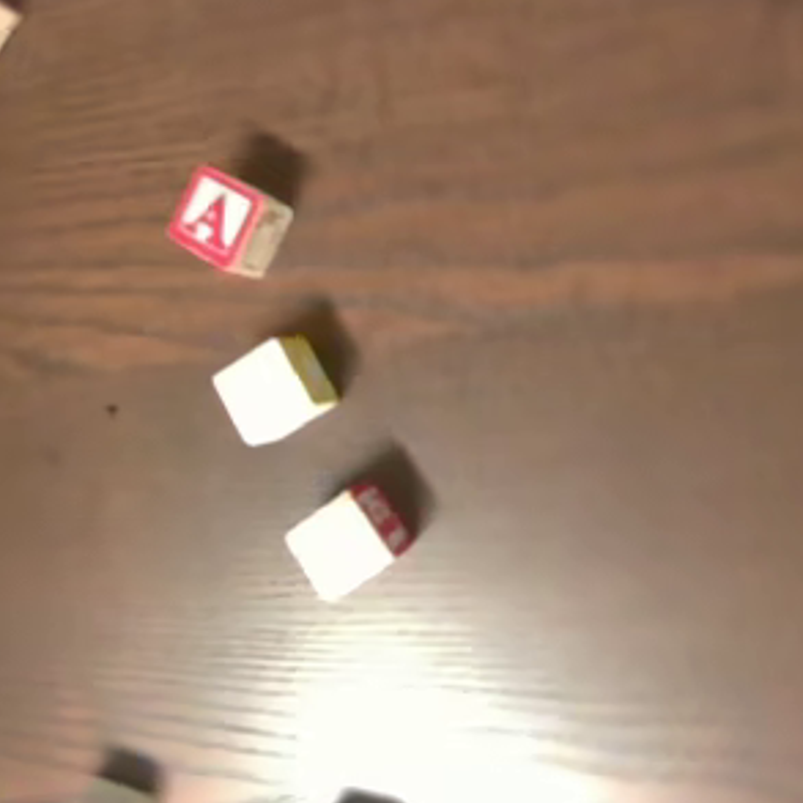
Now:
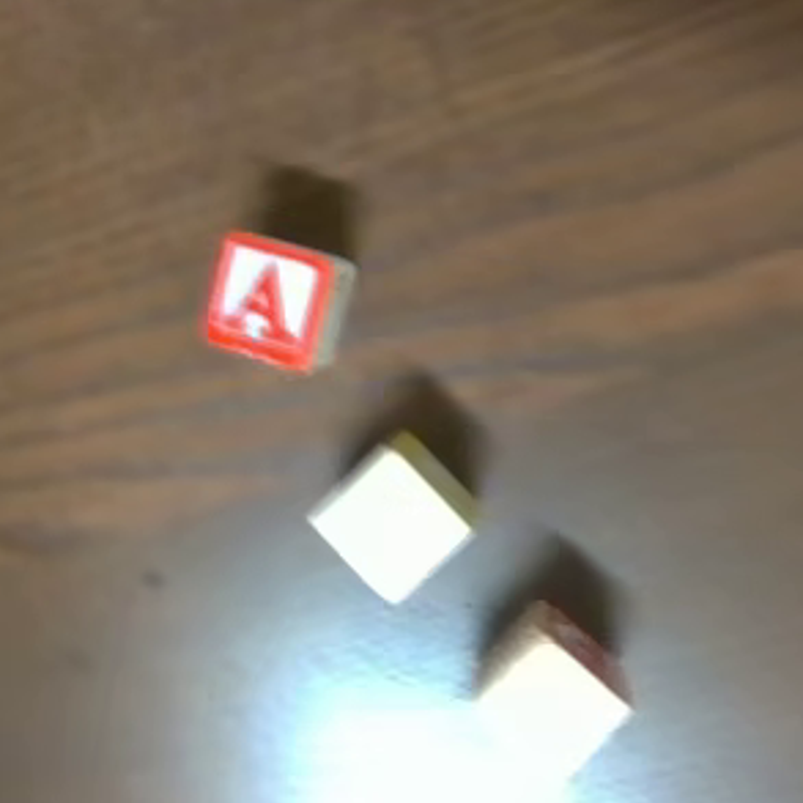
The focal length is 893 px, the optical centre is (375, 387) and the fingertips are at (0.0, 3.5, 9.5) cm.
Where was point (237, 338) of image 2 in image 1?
[190, 239]
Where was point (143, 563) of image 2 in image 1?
[108, 394]
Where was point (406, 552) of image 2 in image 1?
[273, 418]
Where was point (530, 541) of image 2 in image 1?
[371, 436]
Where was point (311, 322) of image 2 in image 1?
[239, 237]
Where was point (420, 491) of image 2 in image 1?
[288, 375]
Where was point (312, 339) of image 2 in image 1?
[238, 250]
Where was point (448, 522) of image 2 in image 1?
[304, 401]
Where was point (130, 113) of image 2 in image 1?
[169, 75]
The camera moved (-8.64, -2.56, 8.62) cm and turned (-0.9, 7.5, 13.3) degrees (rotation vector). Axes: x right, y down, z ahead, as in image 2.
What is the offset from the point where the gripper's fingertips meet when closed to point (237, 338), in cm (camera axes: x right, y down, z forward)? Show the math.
Match in image 1: (190, 239)
Lens distortion: small
Without the rotation = (190, 239) rotated by (0.9, -7.5, -13.3) degrees = (32, 281)
Shift in x = 32 - 237 = -205 px
Pixels from centre = 32 - 375 = -343 px
Depth = (focal length * move right - pixels from centre * move ahead) / shift = (893 * (-8.64) - (-343) * 8.62) / (-205) = (-7715.52 - (-2956.66)) / (-205) = -4758.86 / (-205) = 23.2 cm
Right of the camera = (x - centre x) * depth / focal length = (237 - 375) * 23.2 / 893 = -3.6 cm
Down from the camera = (y - centre y) * depth / focal length = (338 - 387) * 23.2 / 893 = -1.3 cm
From the fingertips = (right, down, depth) - fingertips = (-3.6, -1.3, 23.2) - (0.0, 3.5, 9.5) = (-3.6, -4.8, 13.7) cm
Between the fingers? no
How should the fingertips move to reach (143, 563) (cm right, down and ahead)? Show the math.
Match in image 1: (108, 394)
Lens distortion: small
Without the rotation = (108, 394) rotated by (0.9, -7.5, -13.3) degrees = (-16, 458)
Shift in x = -16 - 143 = -159 px
Pixels from centre = -16 - 375 = -391 px
Depth = (focal length * move right - pixels from centre * move ahead) / shift = (893 * (-8.64) - (-391) * 8.62) / (-159) = (-7715.52 - (-3370.42)) / (-159) = -4345.1 / (-159) = 27.3 cm
Right of the camera = (x - centre x) * depth / focal length = (143 - 375) * 27.3 / 893 = -7.1 cm
Down from the camera = (y - centre y) * depth / focal length = (563 - 387) * 27.3 / 893 = 5.4 cm
From the fingertips = (right, down, depth) - fingertips = (-7.1, 5.4, 27.3) - (0.0, 3.5, 9.5) = (-7.1, 1.9, 17.8) cm
Between the fingers? no
